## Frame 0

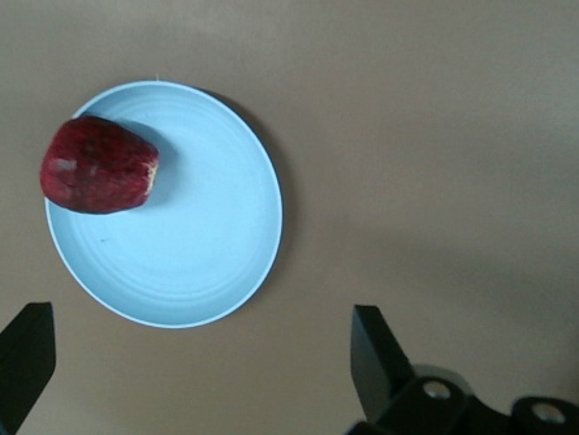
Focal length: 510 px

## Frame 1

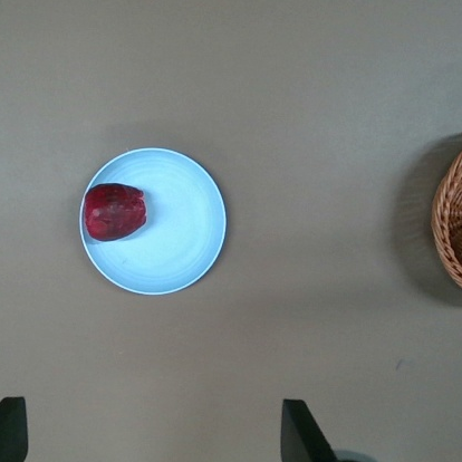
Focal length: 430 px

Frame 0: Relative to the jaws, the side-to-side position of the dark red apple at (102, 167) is 8.5 centimetres left.
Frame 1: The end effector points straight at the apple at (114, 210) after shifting 7.4 centimetres left and 9.3 centimetres up.
